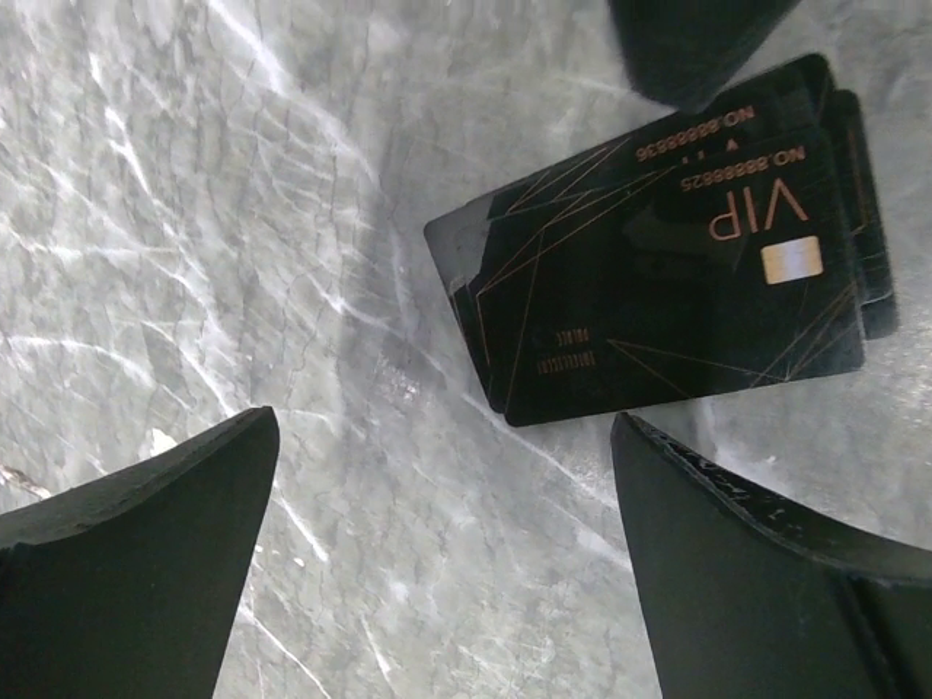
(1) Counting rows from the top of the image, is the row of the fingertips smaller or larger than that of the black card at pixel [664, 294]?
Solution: Larger
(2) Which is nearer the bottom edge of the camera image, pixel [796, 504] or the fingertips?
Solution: Pixel [796, 504]
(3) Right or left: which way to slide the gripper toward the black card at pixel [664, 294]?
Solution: Right
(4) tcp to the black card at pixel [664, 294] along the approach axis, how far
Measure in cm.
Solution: 2.4 centimeters
